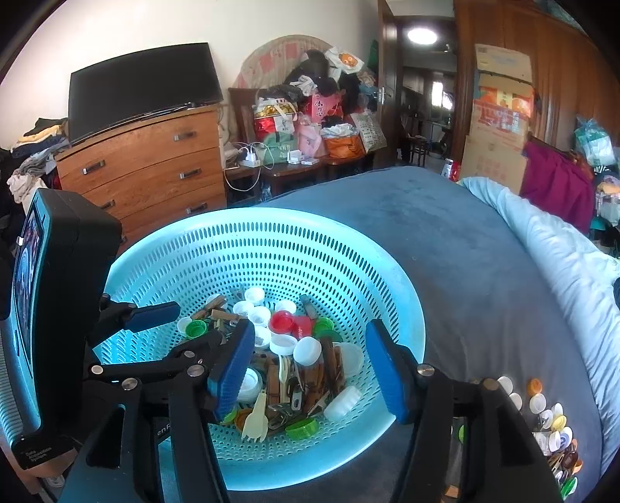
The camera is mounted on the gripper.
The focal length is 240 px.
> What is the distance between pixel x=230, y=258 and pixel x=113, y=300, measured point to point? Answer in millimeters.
190 mm
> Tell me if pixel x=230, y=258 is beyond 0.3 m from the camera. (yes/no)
Yes
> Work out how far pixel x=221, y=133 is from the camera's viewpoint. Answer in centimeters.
125.1 cm
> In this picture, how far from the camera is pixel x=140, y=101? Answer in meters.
0.711 m
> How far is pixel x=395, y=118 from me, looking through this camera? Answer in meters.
2.097 m
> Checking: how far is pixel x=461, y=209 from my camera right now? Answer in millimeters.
684 mm
